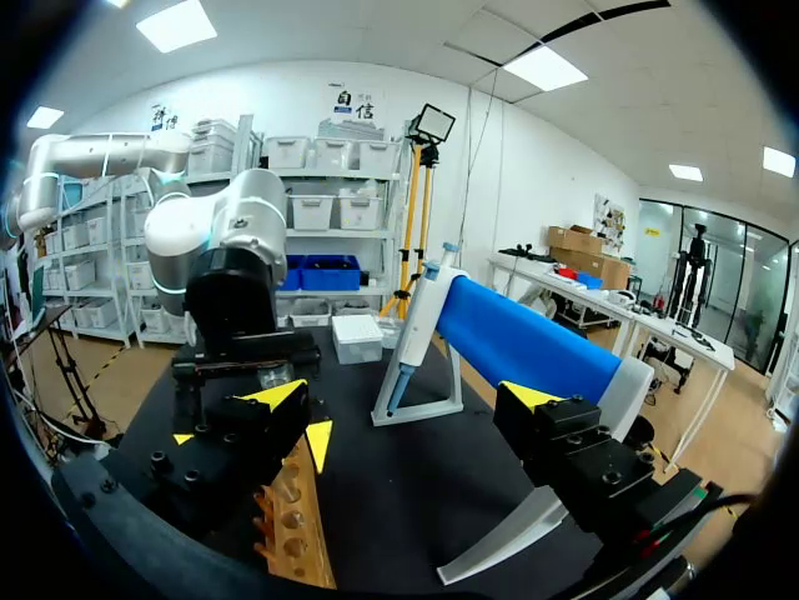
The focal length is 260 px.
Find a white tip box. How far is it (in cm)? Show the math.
Position in the image: (356, 336)
Edges: (332, 341), (382, 336)
Span in pixels = sqrt((382 - 332)^2 + (341 - 336)^2) = 50 px
Physical span ≈ 11.3 cm
Depth = focal length * physical span / span in pixels = 260 * 11.3 / 50 = 58.8 cm
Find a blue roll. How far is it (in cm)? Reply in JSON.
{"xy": [531, 339], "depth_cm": 17.5}
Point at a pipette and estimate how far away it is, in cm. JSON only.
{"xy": [412, 336], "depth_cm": 29.1}
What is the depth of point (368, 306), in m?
2.408
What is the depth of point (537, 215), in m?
2.869
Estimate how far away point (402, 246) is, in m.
1.942
